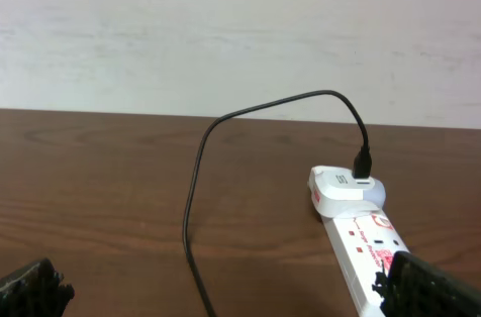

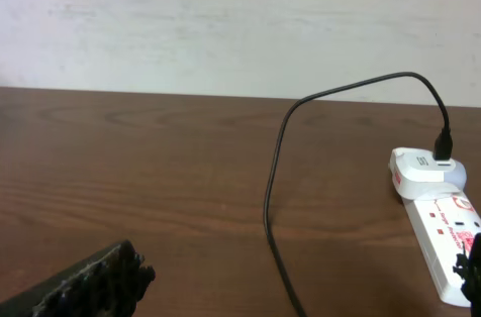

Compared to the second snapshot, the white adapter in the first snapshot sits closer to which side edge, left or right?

Left.

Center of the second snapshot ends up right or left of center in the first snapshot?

Left.

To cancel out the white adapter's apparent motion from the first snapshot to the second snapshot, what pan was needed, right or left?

Right.

